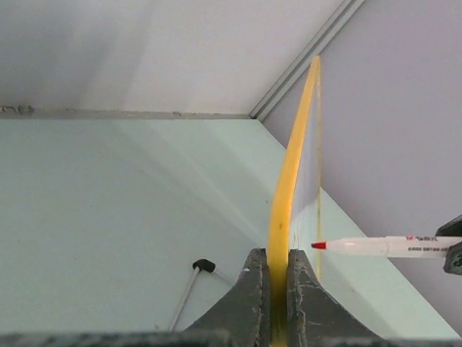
**Estimate how far the marker sits to the left or right of the gripper tips. Use centimeters.**
right by 5.2

**For this image, determine the depth of the marker. Use centimeters. Number only.**
20.3

